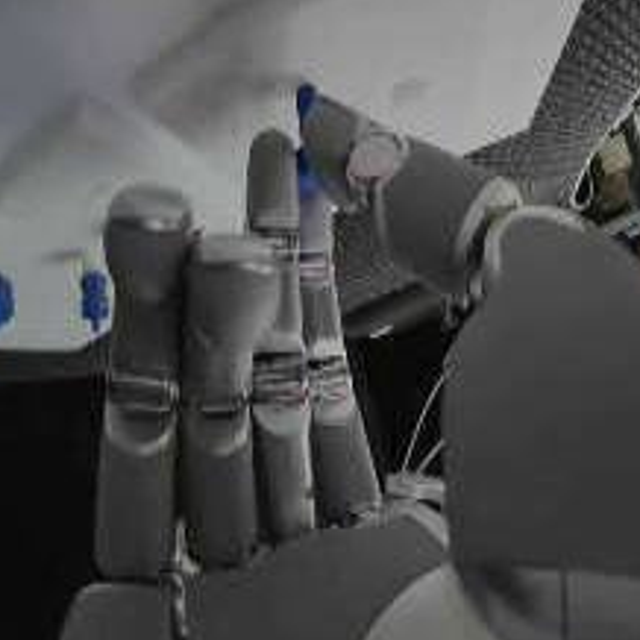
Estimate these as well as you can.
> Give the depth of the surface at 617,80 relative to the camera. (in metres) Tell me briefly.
The camera sees the surface at 617,80 at a depth of 0.190 metres.
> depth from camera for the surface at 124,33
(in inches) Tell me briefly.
From the viewpoint of this photo, the surface at 124,33 is 3.4 inches away.
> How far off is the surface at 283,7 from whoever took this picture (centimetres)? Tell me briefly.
The camera sees the surface at 283,7 at a depth of 9.3 centimetres.
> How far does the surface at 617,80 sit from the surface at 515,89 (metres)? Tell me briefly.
The real-world distance between the surface at 515,89 and the surface at 617,80 is approximately 0.104 metres.
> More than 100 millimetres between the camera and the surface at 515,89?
Yes
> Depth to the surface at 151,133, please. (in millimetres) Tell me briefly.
The surface at 151,133 sits 123 millimetres from the camera.
